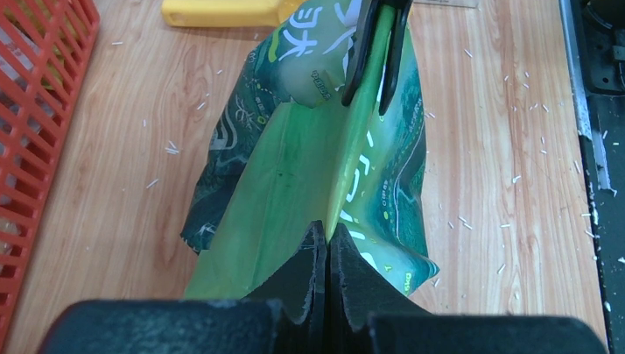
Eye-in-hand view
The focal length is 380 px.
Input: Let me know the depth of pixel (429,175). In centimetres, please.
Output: 33.4
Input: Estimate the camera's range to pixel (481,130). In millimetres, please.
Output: 350
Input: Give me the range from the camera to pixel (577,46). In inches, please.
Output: 15.2
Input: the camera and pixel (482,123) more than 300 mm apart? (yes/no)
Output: Yes.
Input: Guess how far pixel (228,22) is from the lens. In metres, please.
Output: 0.360
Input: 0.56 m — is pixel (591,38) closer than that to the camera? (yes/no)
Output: Yes.
